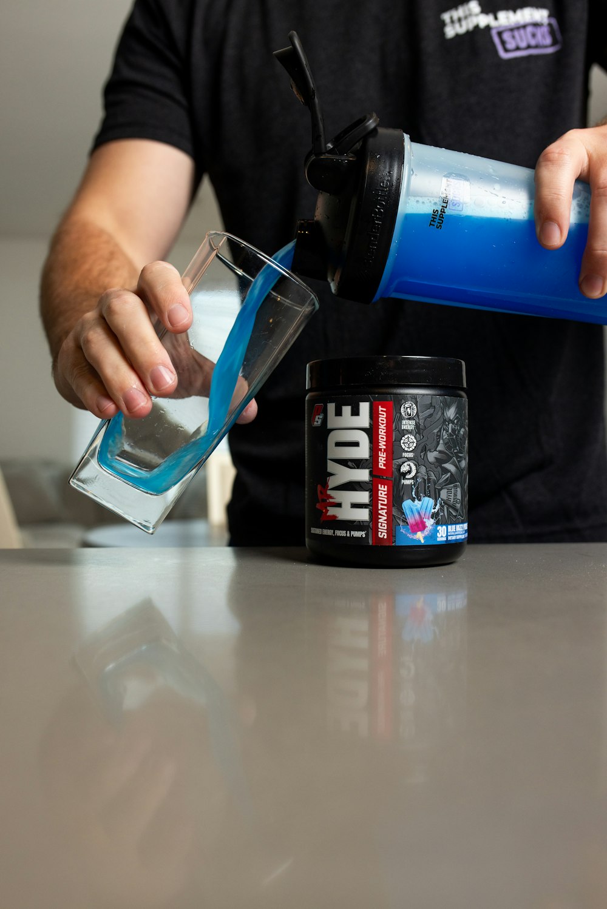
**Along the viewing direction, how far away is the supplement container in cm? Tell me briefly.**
It's 60.9 cm away.

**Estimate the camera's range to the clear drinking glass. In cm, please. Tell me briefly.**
It's roughly 60.6 cm from the lens.

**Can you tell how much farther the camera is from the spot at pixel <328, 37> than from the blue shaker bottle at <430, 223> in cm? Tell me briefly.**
Estimated 26.2 cm.

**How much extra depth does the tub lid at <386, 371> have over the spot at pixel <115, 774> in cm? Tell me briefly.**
Depth difference is 24.9 cm.

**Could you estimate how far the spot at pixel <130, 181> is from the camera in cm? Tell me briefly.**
Roughly 88.3 cm from the viewpoint.

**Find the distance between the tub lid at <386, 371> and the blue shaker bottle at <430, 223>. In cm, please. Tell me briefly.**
I'd say 8.1 cm.

